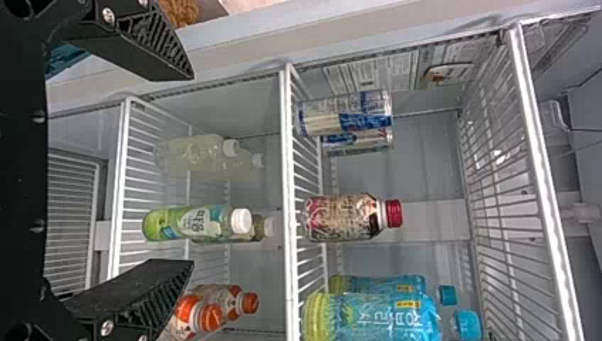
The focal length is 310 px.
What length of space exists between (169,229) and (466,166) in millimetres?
571

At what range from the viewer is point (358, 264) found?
2.256 ft

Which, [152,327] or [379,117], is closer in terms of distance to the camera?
[152,327]

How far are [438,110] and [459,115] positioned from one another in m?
0.044

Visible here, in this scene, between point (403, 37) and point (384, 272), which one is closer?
point (403, 37)

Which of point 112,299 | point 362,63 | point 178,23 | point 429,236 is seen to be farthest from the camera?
point 178,23

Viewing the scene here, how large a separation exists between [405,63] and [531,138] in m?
0.208

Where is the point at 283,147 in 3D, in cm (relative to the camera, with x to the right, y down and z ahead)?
(-2.9, -2.9, 40.3)

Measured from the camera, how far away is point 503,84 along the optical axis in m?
0.403

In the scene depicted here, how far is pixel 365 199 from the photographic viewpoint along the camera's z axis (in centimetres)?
41.4

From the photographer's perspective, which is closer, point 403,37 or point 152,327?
point 152,327

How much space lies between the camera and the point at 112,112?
1.954 feet

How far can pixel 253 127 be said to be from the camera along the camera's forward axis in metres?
0.717

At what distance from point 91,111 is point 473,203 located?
2.505ft

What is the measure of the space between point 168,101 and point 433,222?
576mm

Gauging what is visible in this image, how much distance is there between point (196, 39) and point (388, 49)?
0.260 m

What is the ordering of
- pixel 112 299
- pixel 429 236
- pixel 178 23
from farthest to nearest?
pixel 178 23
pixel 429 236
pixel 112 299

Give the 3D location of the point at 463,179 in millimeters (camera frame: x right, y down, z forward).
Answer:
(333, 22, 648)

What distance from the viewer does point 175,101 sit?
558 mm

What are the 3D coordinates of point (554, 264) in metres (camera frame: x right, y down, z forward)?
(0.245, 0.095, 0.301)

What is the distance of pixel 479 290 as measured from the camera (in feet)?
1.956

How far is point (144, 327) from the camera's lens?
0.125 m

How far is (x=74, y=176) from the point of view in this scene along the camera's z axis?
2.855ft
